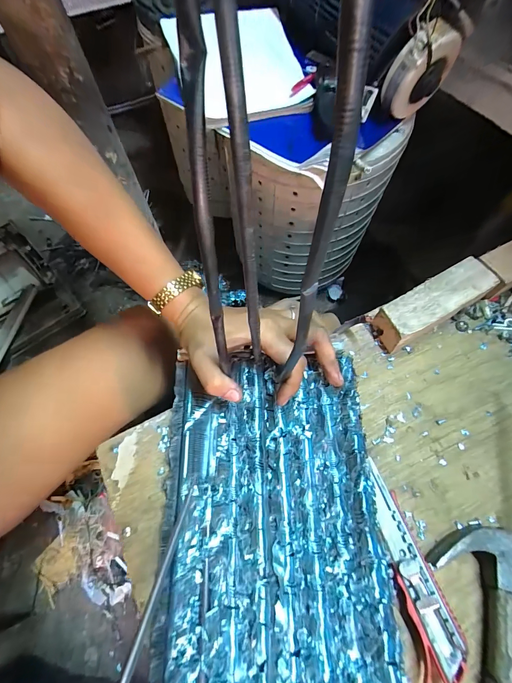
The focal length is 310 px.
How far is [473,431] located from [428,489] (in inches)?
2.76

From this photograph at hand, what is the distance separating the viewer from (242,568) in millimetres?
224

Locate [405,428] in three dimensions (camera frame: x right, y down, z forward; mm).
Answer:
(138, 80, 285)

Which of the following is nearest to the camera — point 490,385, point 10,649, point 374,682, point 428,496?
point 374,682

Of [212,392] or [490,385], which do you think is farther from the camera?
[490,385]

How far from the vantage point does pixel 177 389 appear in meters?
0.287

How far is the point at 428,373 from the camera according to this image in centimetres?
30.4

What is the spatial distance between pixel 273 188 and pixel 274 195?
0.040 ft

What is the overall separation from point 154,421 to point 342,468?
17.5 centimetres

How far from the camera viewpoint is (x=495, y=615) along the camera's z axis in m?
0.216

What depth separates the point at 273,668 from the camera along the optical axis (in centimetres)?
20.6

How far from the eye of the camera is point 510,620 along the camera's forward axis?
0.213 m

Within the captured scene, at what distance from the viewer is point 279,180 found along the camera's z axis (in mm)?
417

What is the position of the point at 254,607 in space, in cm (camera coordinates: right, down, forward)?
(-0.1, 18.7, 21.7)

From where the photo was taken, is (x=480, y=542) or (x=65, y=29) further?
(x=65, y=29)

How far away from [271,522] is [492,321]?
29.4 cm

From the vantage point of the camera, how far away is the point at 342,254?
59.5 centimetres

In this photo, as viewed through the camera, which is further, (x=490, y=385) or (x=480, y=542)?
(x=490, y=385)

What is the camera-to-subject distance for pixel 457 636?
20.8 centimetres

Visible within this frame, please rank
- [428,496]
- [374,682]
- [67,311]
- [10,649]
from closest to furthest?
[374,682] → [428,496] → [10,649] → [67,311]

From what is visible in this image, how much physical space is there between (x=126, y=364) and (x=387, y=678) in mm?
368

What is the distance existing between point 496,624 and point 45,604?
0.624 metres

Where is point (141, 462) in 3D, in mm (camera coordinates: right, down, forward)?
(-104, 110, 282)
